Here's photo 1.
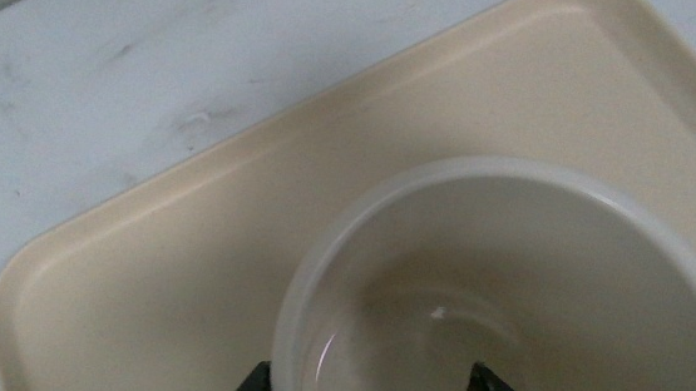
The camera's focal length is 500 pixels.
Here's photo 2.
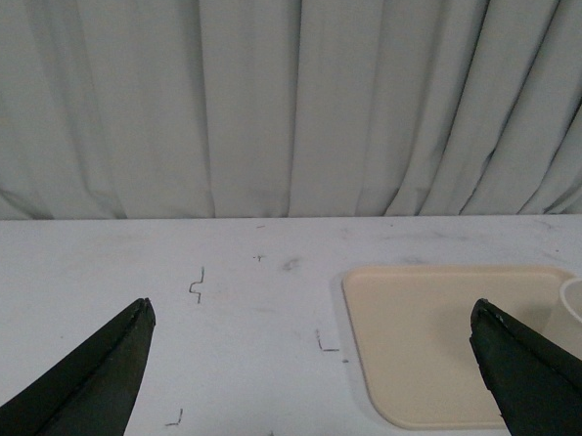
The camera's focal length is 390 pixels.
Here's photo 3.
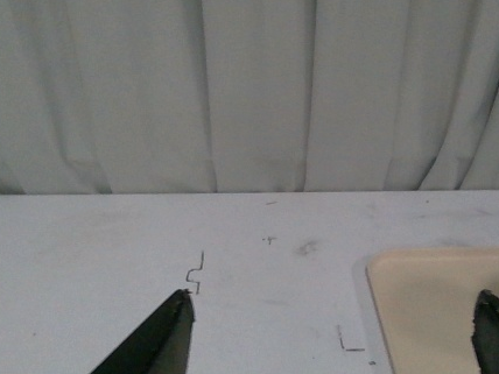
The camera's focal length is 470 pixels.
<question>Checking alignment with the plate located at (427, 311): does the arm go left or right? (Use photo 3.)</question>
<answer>right</answer>
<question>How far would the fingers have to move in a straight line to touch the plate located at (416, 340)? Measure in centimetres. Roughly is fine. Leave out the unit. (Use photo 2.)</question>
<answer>36</answer>
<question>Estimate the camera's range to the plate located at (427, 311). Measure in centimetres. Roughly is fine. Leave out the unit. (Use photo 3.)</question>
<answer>45</answer>
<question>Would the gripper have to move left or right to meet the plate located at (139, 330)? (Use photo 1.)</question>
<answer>left</answer>
